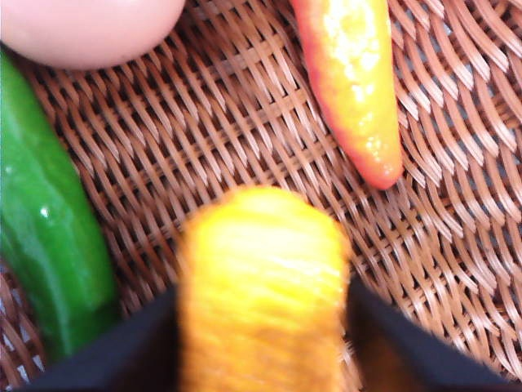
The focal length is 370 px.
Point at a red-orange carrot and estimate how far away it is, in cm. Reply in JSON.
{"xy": [351, 81], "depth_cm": 12.1}
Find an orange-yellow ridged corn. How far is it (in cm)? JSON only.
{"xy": [261, 287], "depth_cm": 9.0}
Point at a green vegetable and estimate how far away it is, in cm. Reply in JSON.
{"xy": [45, 221], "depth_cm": 11.1}
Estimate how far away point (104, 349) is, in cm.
7.9
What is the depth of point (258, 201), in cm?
9.9
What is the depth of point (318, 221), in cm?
10.0
